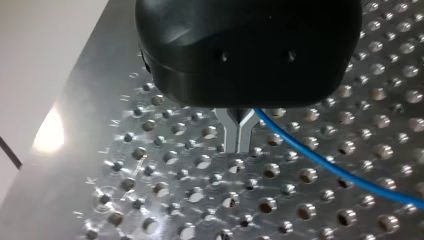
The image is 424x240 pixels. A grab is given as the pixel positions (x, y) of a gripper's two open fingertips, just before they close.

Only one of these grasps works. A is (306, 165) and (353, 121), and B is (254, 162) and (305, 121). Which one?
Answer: B

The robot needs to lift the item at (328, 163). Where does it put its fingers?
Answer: [[267, 175], [296, 110]]

